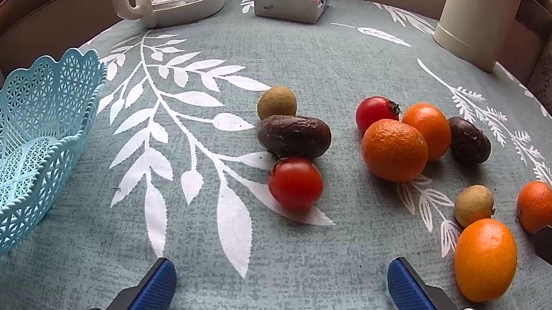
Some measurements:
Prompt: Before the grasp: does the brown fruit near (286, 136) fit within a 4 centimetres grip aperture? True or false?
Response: true

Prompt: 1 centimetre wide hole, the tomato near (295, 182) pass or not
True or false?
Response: false

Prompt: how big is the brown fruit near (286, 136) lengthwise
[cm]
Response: About 3.8 centimetres, I think.

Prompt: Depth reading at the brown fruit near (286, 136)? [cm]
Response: Approximately 12.7 centimetres.

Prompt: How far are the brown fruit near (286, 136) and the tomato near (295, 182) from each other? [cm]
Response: Close to 2.4 centimetres.

